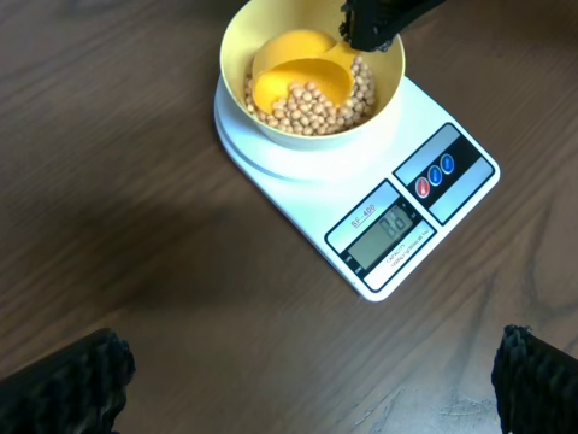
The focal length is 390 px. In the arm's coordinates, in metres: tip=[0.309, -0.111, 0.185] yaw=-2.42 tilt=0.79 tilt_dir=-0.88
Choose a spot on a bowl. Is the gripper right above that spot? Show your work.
Bowl: pixel (266, 18)
Where the gripper would land: (305, 354)
Error right in the image: about -0.031 m
Error up in the image: about 0.223 m
Image right, in the arm's axes = (cos(yaw), sin(yaw)) = (cos(-2.42), sin(-2.42)) = (-0.751, -0.661)
Image up, in the arm's axes = (-sin(yaw), cos(yaw)) = (0.661, -0.751)
Move = error right * image right + error up * image up = -0.031 * (-0.751, -0.661) + 0.223 * (0.661, -0.751) = (0.171, -0.147) m
New position = tip + move = (0.309, -0.111) + (0.171, -0.147) = (0.480, -0.258) m
Length of the move = sqrt(0.171^2 + (-0.147)^2) = 0.225 m
Lined up (within 0.02 m)? 0.225 >= 0.02, so no
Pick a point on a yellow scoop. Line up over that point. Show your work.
Yellow scoop: pixel (301, 58)
Where the gripper would land: (305, 354)
Error right in the image: about -0.005 m
Error up in the image: about 0.163 m
Image right, in the arm's axes = (cos(yaw), sin(yaw)) = (cos(-2.42), sin(-2.42)) = (-0.751, -0.661)
Image up, in the arm's axes = (-sin(yaw), cos(yaw)) = (0.661, -0.751)
Move = error right * image right + error up * image up = -0.005 * (-0.751, -0.661) + 0.163 * (0.661, -0.751) = (0.111, -0.119) m
New position = tip + move = (0.309, -0.111) + (0.111, -0.119) = (0.420, -0.230) m
Length of the move = sqrt(0.111^2 + (-0.119)^2) = 0.163 m
Lined up to begin with (within 0.02 m)? 0.163 >= 0.02, so no
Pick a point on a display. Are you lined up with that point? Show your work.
Display: pixel (391, 227)
Where the gripper would land: (305, 354)
Error right in the image: about 0.062 m
Error up in the image: about 0.088 m
Image right, in the arm's axes = (cos(yaw), sin(yaw)) = (cos(-2.42), sin(-2.42)) = (-0.751, -0.661)
Image up, in the arm's axes = (-sin(yaw), cos(yaw)) = (0.661, -0.751)
Move = error right * image right + error up * image up = 0.062 * (-0.751, -0.661) + 0.088 * (0.661, -0.751) = (0.012, -0.107) m
New position = tip + move = (0.309, -0.111) + (0.012, -0.107) = (0.321, -0.218) m
Length of the move = sqrt(0.012^2 + (-0.107)^2) = 0.108 m
Lined up (within 0.02 m)? 0.108 >= 0.02, so no
